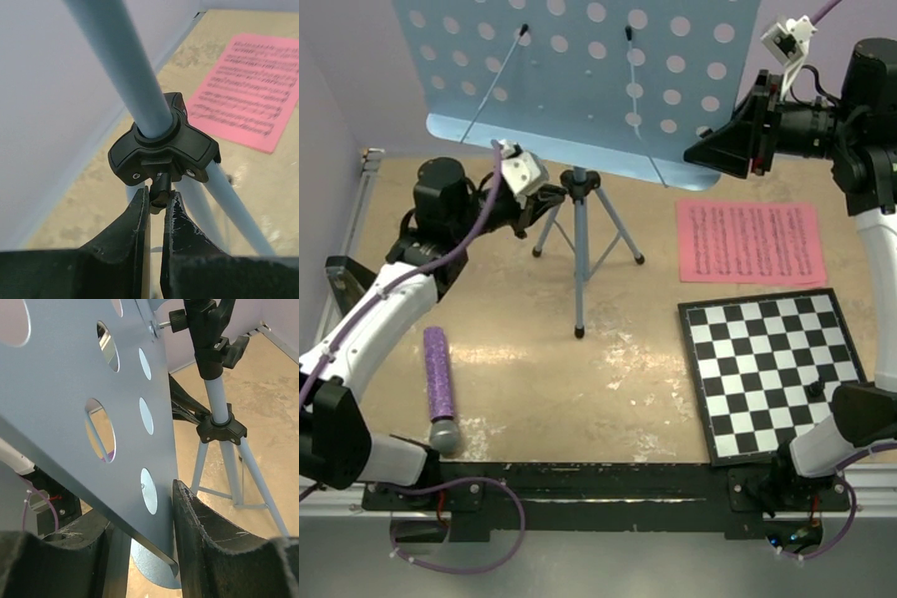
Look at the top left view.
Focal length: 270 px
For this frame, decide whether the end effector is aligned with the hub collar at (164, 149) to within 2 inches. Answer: yes
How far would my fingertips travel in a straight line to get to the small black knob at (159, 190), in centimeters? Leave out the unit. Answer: 1.3
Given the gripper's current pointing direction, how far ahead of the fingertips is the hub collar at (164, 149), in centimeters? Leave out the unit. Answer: 1.4
